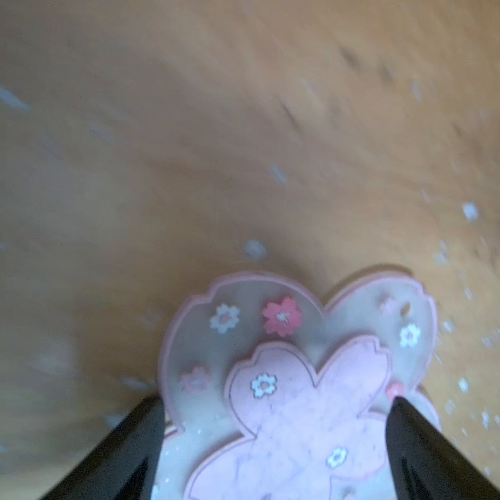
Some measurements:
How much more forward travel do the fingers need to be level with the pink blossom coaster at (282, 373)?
16 mm.

